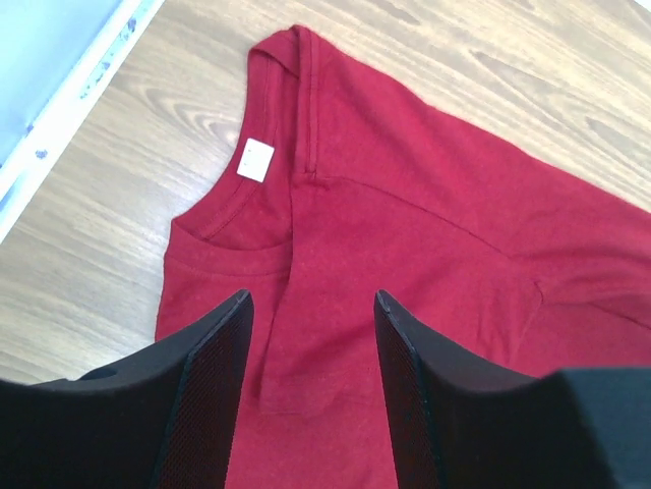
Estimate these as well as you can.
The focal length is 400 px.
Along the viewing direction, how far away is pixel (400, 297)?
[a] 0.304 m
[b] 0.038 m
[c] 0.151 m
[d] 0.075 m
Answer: [a] 0.304 m
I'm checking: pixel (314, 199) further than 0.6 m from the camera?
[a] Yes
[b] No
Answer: [b] No
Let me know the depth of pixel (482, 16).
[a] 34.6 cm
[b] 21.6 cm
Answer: [a] 34.6 cm
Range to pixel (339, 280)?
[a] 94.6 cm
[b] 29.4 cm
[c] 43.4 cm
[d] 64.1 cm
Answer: [b] 29.4 cm
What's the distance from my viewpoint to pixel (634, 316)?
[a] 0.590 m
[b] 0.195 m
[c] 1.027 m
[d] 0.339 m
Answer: [d] 0.339 m
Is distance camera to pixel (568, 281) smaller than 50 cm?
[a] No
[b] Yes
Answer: [b] Yes
